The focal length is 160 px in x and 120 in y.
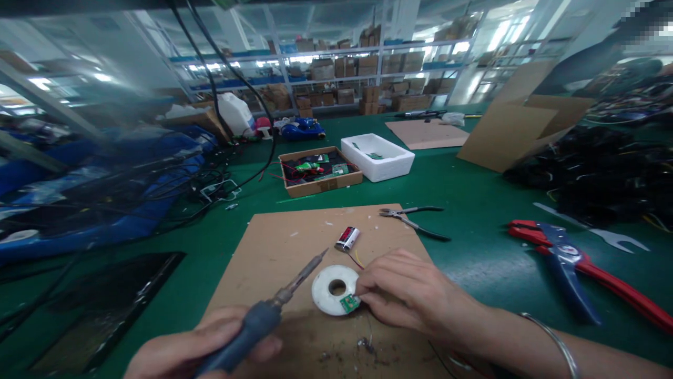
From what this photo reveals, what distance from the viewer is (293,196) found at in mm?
391

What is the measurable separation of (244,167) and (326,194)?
0.37 meters

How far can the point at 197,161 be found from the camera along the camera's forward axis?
21.76 inches

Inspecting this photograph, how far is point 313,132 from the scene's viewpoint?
0.71m

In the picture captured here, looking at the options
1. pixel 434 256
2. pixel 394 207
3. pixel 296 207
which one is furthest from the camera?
pixel 296 207

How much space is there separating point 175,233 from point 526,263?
627 mm

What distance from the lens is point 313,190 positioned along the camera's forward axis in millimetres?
395

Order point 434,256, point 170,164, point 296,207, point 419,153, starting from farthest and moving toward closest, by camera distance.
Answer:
point 419,153 > point 170,164 > point 296,207 > point 434,256

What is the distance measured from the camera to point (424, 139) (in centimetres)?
64.3

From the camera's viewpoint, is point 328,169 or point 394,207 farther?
point 328,169

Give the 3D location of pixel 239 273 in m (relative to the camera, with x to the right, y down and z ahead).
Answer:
(-0.154, 0.177, 0.257)

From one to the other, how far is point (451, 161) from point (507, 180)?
0.15 metres

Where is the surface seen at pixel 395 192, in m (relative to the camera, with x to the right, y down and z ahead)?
(0.138, 0.013, 0.395)

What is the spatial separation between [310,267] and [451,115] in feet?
3.25

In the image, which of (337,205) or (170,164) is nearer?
(337,205)

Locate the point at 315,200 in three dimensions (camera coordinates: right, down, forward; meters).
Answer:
(-0.054, 0.039, 0.392)

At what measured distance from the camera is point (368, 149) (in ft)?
1.82

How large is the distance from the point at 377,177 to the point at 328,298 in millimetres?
329

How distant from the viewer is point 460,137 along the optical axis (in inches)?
25.53

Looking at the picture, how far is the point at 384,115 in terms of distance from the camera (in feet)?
3.13

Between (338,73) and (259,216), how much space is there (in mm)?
4084

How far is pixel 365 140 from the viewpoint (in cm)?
53.2

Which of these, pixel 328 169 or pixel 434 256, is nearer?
pixel 434 256
